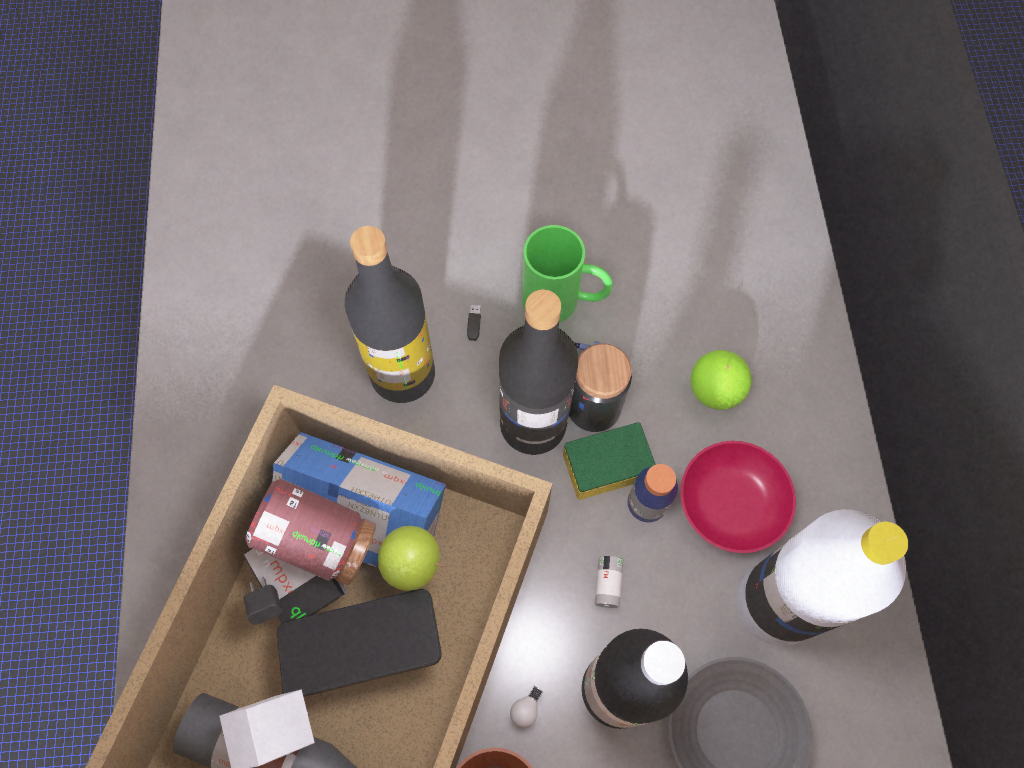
the bottle near (537, 378) depth value: 0.876 meters
the bottle near (537, 378) to the phone near (358, 643) dist: 0.309 meters
distance from camera to the sponge near (607, 460): 1.023 meters
point (671, 676) z-depth: 0.690 meters
point (770, 640) range from camera: 0.975 meters
point (448, 158) depth value: 1.208 meters
